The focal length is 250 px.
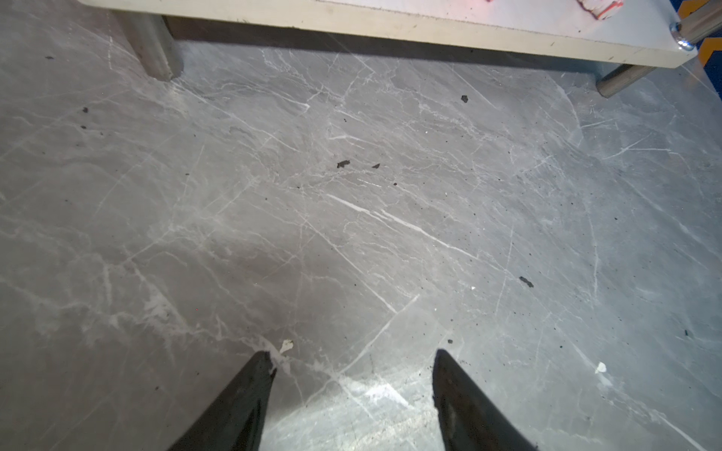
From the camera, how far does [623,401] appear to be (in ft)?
0.658

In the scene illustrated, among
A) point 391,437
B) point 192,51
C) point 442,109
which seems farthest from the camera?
point 442,109

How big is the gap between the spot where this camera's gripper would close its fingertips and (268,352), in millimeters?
69

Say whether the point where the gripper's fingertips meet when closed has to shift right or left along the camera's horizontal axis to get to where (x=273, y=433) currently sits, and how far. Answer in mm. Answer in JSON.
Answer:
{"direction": "left", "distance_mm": 40}

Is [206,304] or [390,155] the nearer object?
[206,304]

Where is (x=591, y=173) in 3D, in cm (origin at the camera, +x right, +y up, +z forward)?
(25.0, 4.6, 26.3)

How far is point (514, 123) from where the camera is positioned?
0.816ft

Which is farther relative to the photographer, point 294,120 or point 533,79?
point 533,79

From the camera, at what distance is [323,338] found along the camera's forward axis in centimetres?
15.2

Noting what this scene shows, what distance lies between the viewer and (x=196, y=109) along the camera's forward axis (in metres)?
0.165

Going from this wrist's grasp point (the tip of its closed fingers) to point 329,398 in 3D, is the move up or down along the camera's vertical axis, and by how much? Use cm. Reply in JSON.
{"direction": "down", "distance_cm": 4.4}

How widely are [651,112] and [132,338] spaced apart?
1.865 ft

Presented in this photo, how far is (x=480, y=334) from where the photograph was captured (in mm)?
181

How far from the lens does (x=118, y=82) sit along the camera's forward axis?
0.156 meters

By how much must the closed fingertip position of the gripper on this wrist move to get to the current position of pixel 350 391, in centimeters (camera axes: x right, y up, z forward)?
(0.0, -4.3, 5.5)

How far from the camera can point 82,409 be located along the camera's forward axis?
4.56 inches

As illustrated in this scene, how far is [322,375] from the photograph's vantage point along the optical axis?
14.6cm

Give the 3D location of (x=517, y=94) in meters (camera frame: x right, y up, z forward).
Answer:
(0.171, 0.122, 0.261)

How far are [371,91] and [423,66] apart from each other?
0.065 metres

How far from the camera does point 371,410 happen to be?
14.9 cm

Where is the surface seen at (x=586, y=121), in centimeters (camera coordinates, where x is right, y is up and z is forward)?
(26.3, 10.3, 28.3)

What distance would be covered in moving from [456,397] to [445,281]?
0.373ft

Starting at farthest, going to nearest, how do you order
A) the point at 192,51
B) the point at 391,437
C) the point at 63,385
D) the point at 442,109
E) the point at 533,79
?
the point at 533,79
the point at 442,109
the point at 192,51
the point at 391,437
the point at 63,385

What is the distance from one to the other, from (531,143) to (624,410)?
219 mm

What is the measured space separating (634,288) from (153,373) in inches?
14.98

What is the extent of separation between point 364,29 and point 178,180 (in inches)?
5.47

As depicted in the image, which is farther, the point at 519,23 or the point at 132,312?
the point at 519,23
